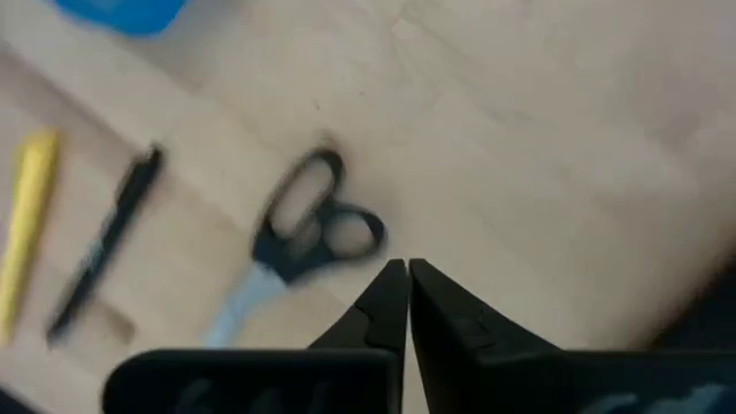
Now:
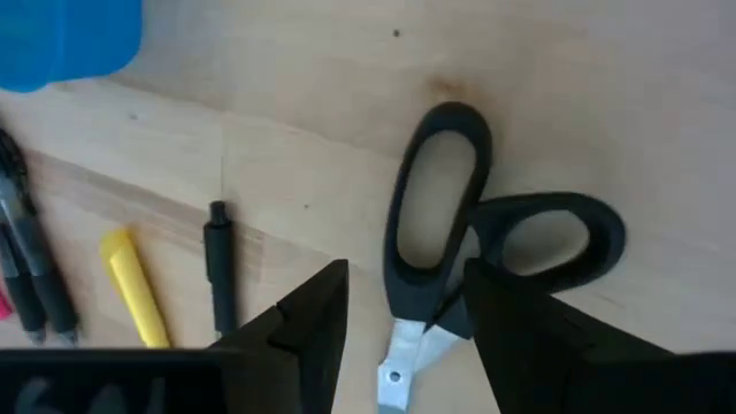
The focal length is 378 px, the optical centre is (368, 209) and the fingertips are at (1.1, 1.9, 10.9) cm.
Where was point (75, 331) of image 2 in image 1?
out of view
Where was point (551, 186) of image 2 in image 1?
[361, 207]
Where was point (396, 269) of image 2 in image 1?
[268, 235]
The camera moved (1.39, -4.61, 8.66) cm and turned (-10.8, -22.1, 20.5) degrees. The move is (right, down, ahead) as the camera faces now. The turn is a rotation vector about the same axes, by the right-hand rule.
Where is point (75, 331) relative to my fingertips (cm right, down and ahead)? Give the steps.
Match in image 1: out of view, so can't triangulate
Estimated depth ~ 22.3 cm
Right of the camera ~ -17.5 cm
Down from the camera ~ 7.3 cm
Offset = (right, down, depth) - fingertips = (-17.5, 7.3, 22.3) - (1.1, 1.9, 10.9) = (-18.6, 5.4, 11.4) cm
Would closing now pinch that exact spot? no
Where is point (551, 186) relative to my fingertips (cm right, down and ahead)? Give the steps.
Match in image 1: (361, 207)
Lens distortion: small
With the camera's turn undone = (361, 207) rotated by (10.8, 22.1, -20.5) degrees = (498, 108)
Shift in y = 108 - 186 = -78 px
Pixels from centre = 108 - 209 = -101 px
Depth = (focal length * move down - pixels from centre * move ahead) / shift = (378 * (-4.61) - (-101) * 8.66) / (-78) = (-1742.58 - (-874.66)) / (-78) = -867.92 / (-78) = 11.1 cm
Right of the camera = (x - centre x) * depth / focal length = (551 - 368) * 11.1 / 378 = 5.4 cm
Down from the camera = (y - centre y) * depth / focal length = (186 - 209) * 11.1 / 378 = -0.7 cm
Offset = (right, down, depth) - fingertips = (5.4, -0.7, 11.1) - (1.1, 1.9, 10.9) = (4.3, -2.6, 0.2) cm
Would closing now pinch that exact spot? no
